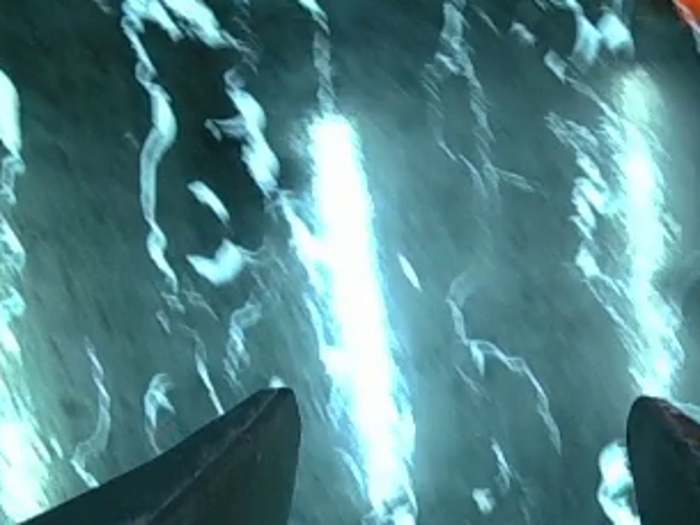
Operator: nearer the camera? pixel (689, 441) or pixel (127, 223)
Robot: Pixel (689, 441).
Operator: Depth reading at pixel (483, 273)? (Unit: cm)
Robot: Around 31.1 centimeters.
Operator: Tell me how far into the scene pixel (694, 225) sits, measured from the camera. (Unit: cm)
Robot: Around 32.4 centimeters.
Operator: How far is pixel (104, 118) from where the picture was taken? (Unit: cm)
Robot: Around 27.5 centimeters.
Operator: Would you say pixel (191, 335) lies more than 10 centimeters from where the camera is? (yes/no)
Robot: Yes.
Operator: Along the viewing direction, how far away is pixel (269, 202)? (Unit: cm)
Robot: Around 29.0 centimeters.
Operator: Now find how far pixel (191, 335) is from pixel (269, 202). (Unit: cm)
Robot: Around 4.9 centimeters.
